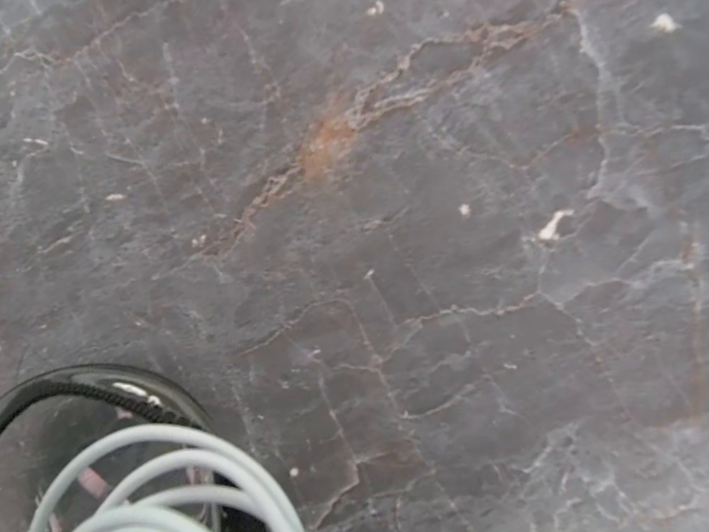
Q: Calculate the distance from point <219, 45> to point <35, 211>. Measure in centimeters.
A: 6 centimeters
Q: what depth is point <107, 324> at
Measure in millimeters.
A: 122 millimeters
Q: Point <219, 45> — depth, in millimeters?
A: 124 millimeters
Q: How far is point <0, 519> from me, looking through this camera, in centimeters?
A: 12 centimeters
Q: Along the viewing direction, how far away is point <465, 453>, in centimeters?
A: 12 centimeters
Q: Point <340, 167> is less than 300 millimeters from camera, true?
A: Yes
